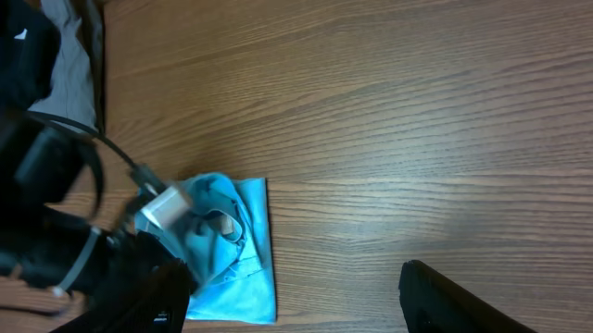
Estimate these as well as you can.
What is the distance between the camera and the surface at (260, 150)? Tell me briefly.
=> Roughly 42.4 cm from the viewpoint.
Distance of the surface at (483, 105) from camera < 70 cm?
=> yes
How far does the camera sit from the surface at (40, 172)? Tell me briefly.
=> It's 23.0 cm away.
